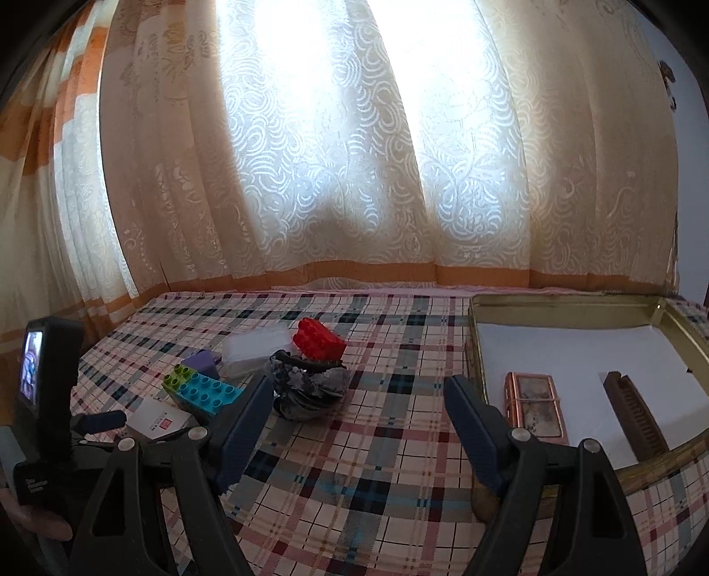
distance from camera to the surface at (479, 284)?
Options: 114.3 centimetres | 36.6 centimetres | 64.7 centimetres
36.6 centimetres

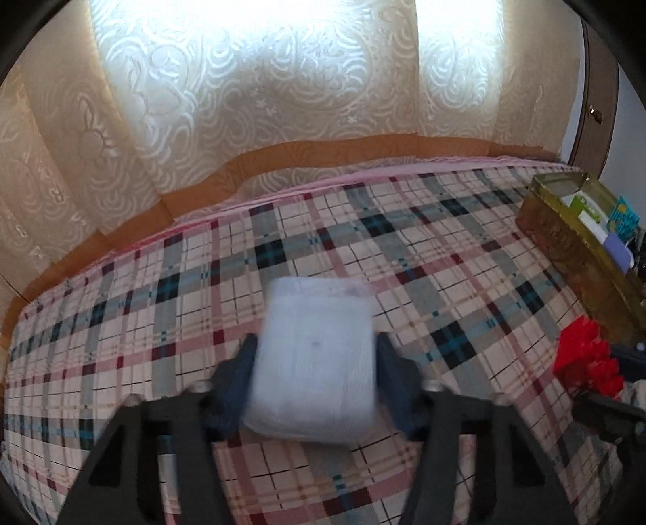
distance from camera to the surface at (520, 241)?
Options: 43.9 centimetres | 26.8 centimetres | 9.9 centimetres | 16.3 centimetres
16.3 centimetres

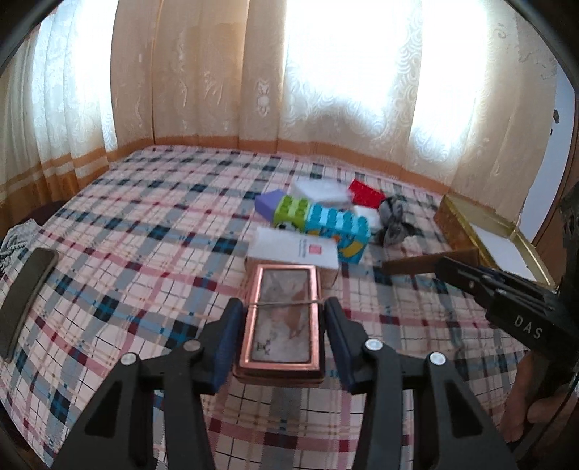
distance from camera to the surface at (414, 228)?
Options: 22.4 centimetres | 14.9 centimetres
22.4 centimetres

